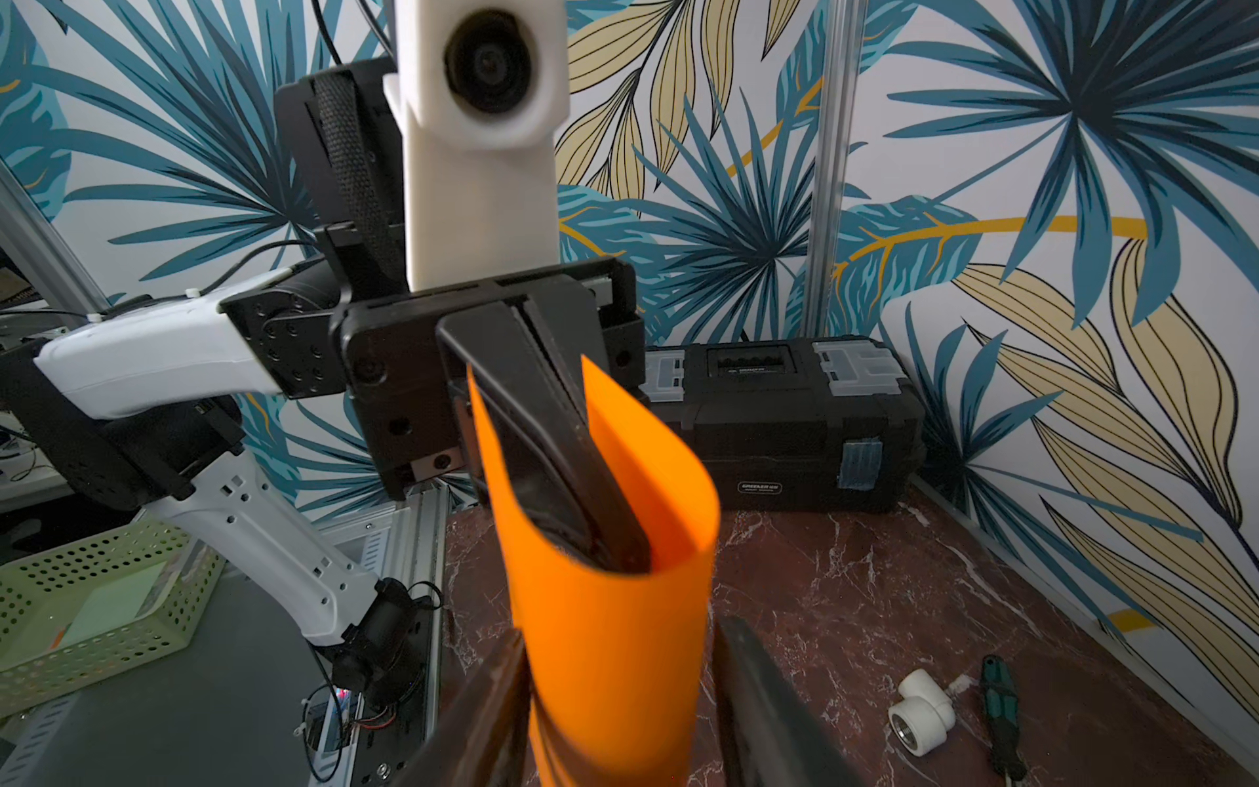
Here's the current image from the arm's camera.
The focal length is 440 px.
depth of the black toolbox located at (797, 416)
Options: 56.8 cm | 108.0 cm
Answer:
56.8 cm
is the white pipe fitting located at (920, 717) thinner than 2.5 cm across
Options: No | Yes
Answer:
No
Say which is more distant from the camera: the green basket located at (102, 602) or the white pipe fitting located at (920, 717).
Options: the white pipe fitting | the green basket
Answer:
the green basket
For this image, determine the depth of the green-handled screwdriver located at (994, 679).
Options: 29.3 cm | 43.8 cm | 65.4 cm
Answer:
43.8 cm
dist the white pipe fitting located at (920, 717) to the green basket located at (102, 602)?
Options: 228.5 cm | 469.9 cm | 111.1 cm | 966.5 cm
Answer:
111.1 cm
